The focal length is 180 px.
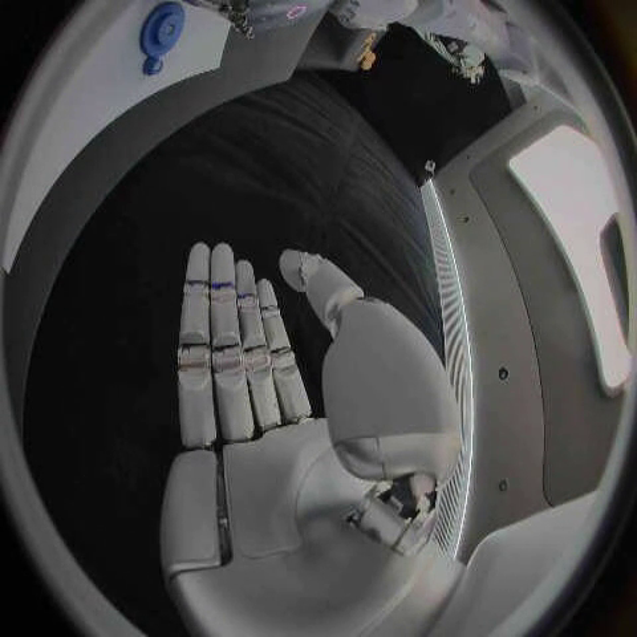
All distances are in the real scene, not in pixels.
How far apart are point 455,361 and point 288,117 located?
219.7cm

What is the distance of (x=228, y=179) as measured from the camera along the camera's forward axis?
54.9 cm

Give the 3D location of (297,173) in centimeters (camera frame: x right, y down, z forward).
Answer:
(-6.9, -55.3, 75.2)

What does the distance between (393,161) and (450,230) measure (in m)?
1.15

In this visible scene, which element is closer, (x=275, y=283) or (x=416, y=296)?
(x=275, y=283)

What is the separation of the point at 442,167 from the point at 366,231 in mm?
2767

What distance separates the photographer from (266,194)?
637mm

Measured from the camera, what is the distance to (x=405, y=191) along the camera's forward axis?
1.67 metres

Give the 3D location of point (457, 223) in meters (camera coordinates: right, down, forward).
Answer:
(2.007, -1.049, 1.883)

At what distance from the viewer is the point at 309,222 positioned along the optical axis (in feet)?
2.46

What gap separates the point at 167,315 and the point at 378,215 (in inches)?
50.27

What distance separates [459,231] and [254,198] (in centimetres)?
260.0

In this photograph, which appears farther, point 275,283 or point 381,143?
point 381,143

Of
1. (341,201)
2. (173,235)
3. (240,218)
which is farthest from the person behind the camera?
(341,201)

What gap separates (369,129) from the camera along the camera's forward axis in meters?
1.48

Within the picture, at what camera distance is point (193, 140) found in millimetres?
469

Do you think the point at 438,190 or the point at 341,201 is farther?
the point at 438,190

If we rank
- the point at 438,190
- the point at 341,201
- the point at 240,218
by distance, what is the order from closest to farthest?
the point at 240,218
the point at 341,201
the point at 438,190

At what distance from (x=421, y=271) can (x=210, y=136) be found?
1.74m

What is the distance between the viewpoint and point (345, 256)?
0.85m

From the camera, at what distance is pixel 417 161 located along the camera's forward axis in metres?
2.10

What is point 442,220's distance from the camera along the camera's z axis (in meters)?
2.10

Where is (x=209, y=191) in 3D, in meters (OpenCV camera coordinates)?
(-0.357, -0.349, 0.502)
